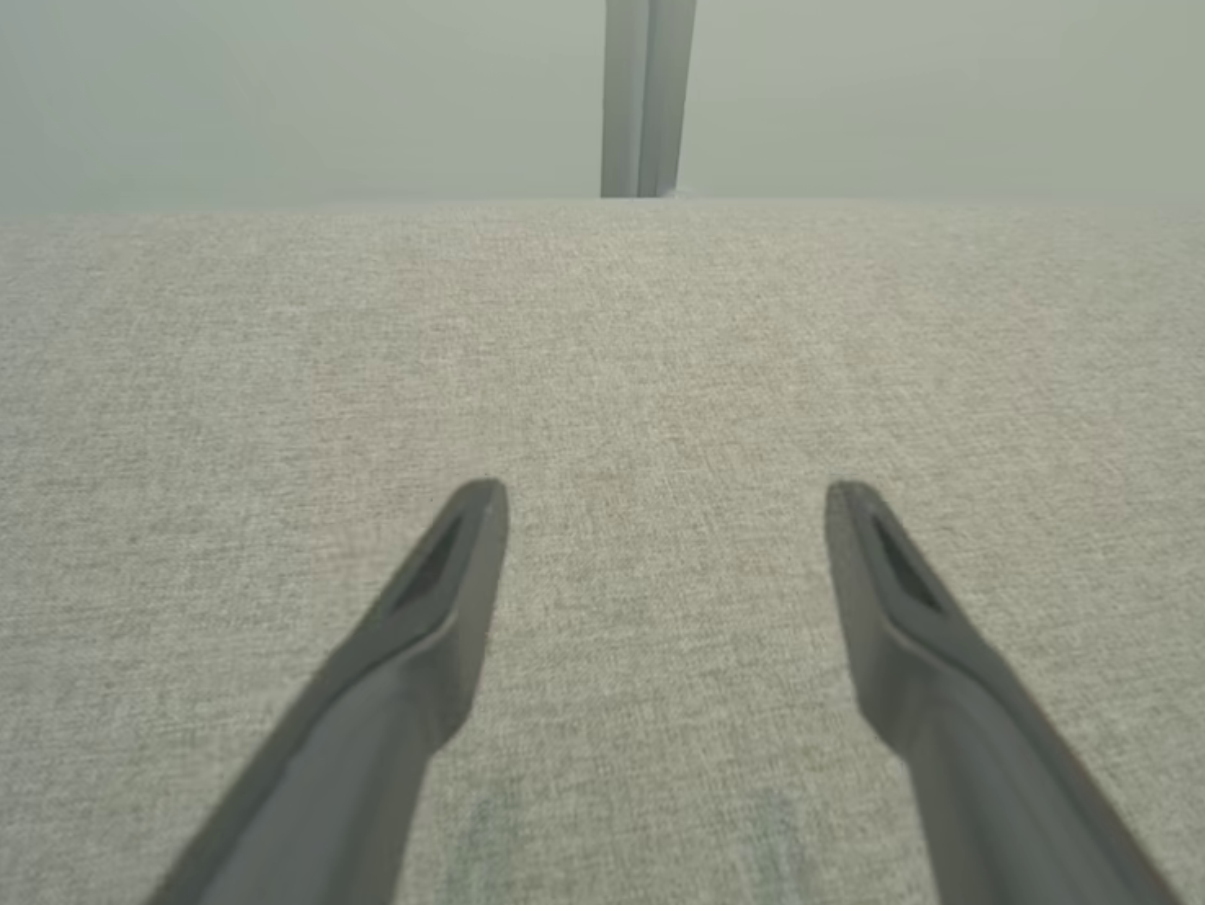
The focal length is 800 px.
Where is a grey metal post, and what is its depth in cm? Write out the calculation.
Location: (652, 49)
Endpoints: (604, 46), (689, 50)
Apparent span = √((689 − 604)² + (50 − 46)²) = 85 px
True span ≈ 6.3 cm
Distance from the camera = focal length × true span / apparent span = 800 × 6.3 / 85 = 59.3 cm
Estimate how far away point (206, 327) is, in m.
0.229
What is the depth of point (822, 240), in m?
0.303
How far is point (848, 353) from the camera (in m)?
0.245
